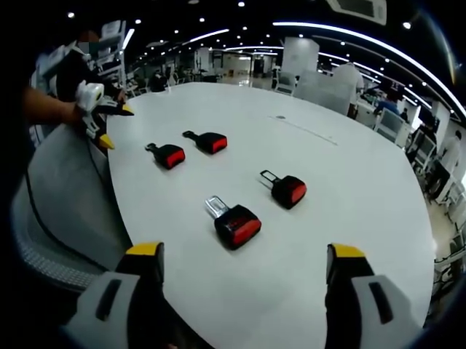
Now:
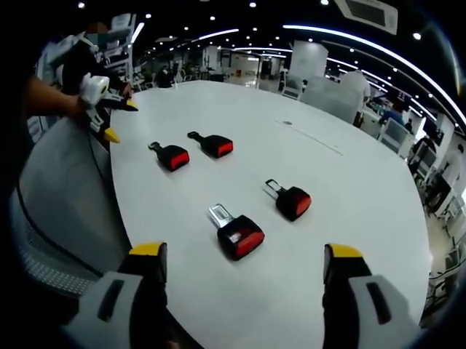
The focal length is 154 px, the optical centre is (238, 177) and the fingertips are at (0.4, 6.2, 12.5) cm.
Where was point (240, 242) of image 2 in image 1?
[237, 230]
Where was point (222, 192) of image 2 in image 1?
[218, 185]
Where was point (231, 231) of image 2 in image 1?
[227, 220]
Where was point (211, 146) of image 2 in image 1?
[206, 143]
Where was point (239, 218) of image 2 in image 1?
[236, 207]
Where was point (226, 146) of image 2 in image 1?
[220, 142]
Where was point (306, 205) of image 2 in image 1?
[301, 192]
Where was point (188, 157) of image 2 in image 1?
[184, 155]
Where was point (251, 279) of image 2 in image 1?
[250, 268]
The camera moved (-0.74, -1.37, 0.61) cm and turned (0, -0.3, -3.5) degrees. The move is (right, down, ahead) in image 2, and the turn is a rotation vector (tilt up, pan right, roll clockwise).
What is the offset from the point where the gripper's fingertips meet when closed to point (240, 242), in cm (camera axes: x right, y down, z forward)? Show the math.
Same point in image 1: (237, 230)
Lens distortion: too large to triangulate
Estimated depth ≈ 17.5 cm
Right of the camera ≈ 0.3 cm
Down from the camera ≈ 7.9 cm
Offset = (right, down, depth) - fingertips = (0.3, 7.9, 17.5) - (0.4, 6.2, 12.5) = (-0.1, 1.7, 5.0) cm
Between the fingers? no
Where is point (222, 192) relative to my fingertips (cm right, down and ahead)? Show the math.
Same point in image 1: (218, 185)
Lens distortion: small
Corrected for the turn = (218, 185) rotated by (0, 0.3, 3.5) degrees = (218, 184)
Disparity in y = 184 - 192 = -8 px, too small to triangulate
Estimated depth ≈ 26.7 cm
Right of the camera = (x - centre x) * depth / focal length = (222 - 238) * 26.7 / 154 = -2.8 cm
Down from the camera = (y - centre y) * depth / focal length = (192 - 177) * 26.7 / 154 = 2.6 cm
Offset = (right, down, depth) - fingertips = (-2.8, 2.6, 26.7) - (0.4, 6.2, 12.5) = (-3.2, -3.6, 14.2) cm
Between the fingers? no
